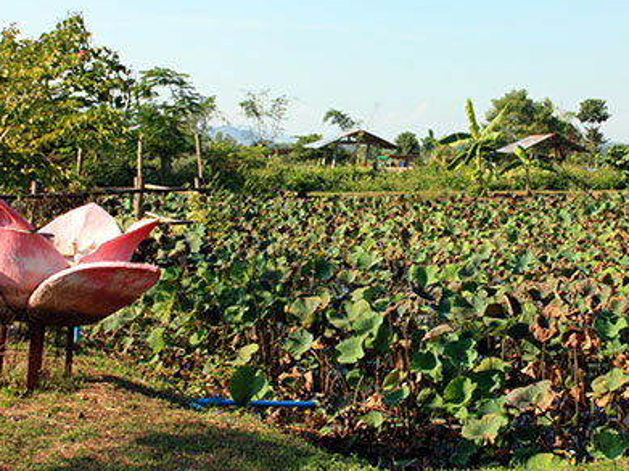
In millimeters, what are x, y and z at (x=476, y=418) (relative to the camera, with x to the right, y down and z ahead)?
(764, 866, 3779)

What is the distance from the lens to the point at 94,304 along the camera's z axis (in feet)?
11.6

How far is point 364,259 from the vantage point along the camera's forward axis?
565cm

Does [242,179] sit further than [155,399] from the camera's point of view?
Yes

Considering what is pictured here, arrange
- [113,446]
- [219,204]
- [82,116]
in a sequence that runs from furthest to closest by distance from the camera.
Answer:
[219,204]
[82,116]
[113,446]

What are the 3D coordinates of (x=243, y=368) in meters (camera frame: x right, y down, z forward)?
(-0.35, 0.67, 4.16)

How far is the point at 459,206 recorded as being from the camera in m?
15.6

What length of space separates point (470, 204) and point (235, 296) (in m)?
12.0

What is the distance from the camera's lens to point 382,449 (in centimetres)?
421

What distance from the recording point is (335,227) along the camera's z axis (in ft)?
34.4

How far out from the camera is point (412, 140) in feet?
220

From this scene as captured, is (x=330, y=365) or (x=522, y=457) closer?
(x=522, y=457)

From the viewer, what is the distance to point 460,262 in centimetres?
630

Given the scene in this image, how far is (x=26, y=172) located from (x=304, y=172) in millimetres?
22935

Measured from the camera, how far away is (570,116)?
6210 centimetres

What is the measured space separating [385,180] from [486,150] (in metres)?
5.92

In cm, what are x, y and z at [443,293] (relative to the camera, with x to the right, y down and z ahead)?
(72, 33, 451)

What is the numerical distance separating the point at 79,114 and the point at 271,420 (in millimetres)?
4457

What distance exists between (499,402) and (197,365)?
2.26 meters

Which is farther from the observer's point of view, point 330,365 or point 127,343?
point 127,343

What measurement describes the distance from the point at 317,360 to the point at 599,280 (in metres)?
2.44

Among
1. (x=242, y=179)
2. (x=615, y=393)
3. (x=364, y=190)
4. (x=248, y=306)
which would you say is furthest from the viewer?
(x=364, y=190)

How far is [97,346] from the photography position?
5757 millimetres
